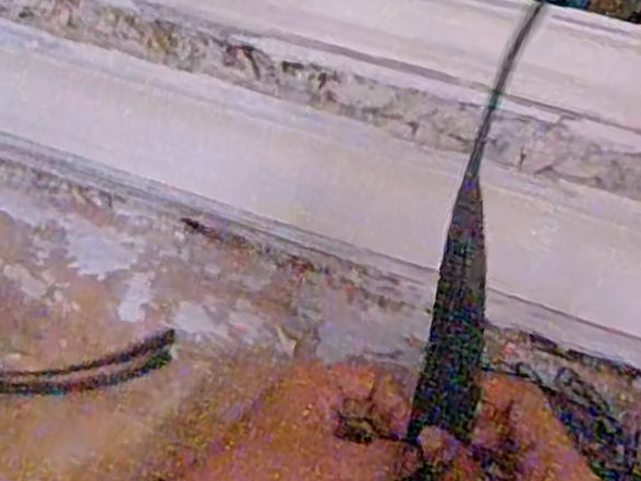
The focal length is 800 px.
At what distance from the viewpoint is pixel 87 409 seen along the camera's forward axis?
47.5cm

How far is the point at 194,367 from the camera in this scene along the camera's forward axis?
497 mm

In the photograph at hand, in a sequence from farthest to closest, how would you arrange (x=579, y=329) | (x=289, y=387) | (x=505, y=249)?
(x=505, y=249) > (x=579, y=329) > (x=289, y=387)

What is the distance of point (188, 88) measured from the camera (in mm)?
659

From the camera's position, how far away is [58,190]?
0.57 metres

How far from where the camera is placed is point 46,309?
519 mm

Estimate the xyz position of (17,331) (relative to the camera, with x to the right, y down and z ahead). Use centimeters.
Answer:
(-19.4, 5.8, 50.8)

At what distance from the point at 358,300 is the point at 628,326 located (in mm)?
227

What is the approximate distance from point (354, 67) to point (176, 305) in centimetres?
24.6

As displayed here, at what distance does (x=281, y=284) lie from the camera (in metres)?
0.55

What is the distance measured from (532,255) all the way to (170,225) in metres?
0.28

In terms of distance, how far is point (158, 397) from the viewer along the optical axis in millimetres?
482

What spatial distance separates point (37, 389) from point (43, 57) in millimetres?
284

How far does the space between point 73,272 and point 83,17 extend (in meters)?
0.27

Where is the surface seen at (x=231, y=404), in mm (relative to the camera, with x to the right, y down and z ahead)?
(-54, 97, 484)

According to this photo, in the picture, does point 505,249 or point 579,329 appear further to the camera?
point 505,249

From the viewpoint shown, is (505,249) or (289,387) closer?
(289,387)

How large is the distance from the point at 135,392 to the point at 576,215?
36.1 cm

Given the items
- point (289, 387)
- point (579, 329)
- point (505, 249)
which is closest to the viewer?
point (289, 387)

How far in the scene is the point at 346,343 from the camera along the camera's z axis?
0.52 metres

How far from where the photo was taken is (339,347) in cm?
51.7

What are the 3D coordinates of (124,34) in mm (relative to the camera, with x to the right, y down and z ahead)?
(-173, -182, 685)
